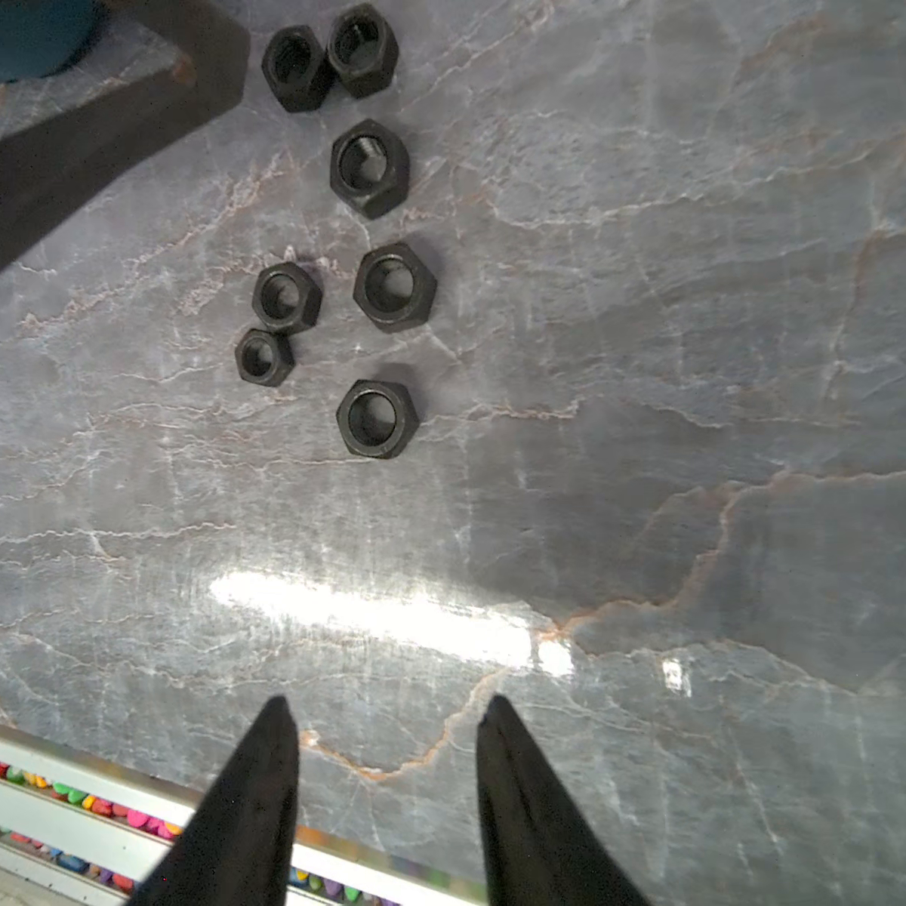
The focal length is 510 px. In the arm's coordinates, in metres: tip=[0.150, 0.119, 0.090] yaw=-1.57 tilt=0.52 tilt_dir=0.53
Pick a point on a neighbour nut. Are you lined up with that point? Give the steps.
Neighbour nut: at (285, 294)
Where the gripper would land: (446, 601)
Offset right in the picture ≈ -0.059 m
Offset up in the picture ≈ 0.099 m
Picture right, in the arm's axes = (cos(yaw), sin(yaw)) = (cos(-1.57), sin(-1.57)) = (0.001, -1.000)
Picture up, in the arm's axes = (-sin(yaw), cos(yaw)) = (1.000, 0.001)
Move = offset right · picture right + offset up · picture up = -0.059 · (0.001, -1.000) + 0.099 · (1.000, 0.001) = (0.099, 0.059) m
New position = tip + move = (0.150, 0.119) + (0.099, 0.059) = (0.249, 0.178) m
Distance to move = √(0.099² + 0.059²) = 0.115 m
Lined up (within 0.02 m)? 0.115 ≥ 0.02, so no
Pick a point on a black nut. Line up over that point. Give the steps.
Black nut: at (375, 410)
Where the gripper would land: (446, 601)
Offset right in the picture ≈ -0.025 m
Offset up in the picture ≈ 0.060 m
Picture right, in the arm's axes = (cos(yaw), sin(yaw)) = (cos(-1.57), sin(-1.57)) = (0.001, -1.000)
Picture up, in the arm's axes = (-sin(yaw), cos(yaw)) = (1.000, 0.001)
Move = offset right · picture right + offset up · picture up = -0.025 · (0.001, -1.000) + 0.060 · (1.000, 0.001) = (0.060, 0.025) m
New position = tip + move = (0.150, 0.119) + (0.060, 0.025) = (0.210, 0.144) m
Distance to move = √(0.060² + 0.025²) = 0.065 m
Lined up before the move (within 0.02 m)? 0.065 ≥ 0.02, so no
